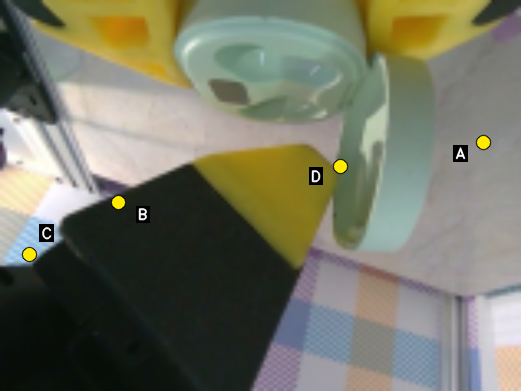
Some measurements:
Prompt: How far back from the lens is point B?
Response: 75 mm.

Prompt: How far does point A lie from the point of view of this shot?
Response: 303 mm.

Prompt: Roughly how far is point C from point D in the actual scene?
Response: 647 mm.

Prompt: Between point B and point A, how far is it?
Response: 329 mm.

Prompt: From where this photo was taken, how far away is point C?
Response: 591 mm.

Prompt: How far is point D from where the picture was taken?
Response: 102 mm.

